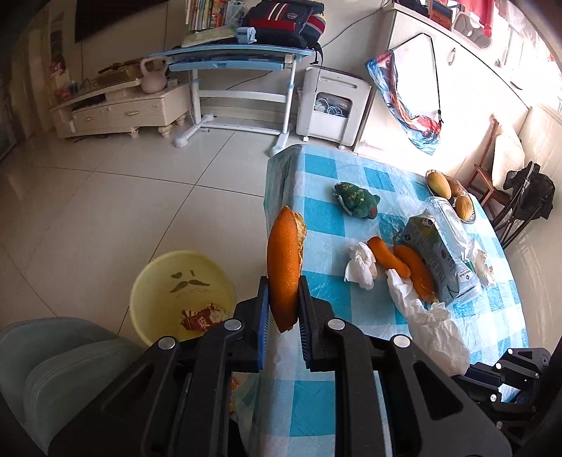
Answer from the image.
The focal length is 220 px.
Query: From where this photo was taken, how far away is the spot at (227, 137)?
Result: Roughly 119.5 cm from the viewpoint.
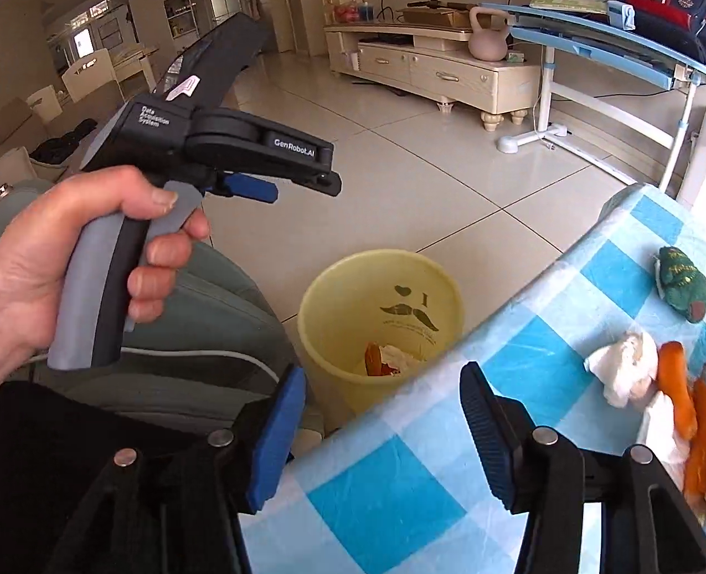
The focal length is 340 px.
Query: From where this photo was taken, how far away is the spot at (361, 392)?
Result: Roughly 40.4 cm from the viewpoint.
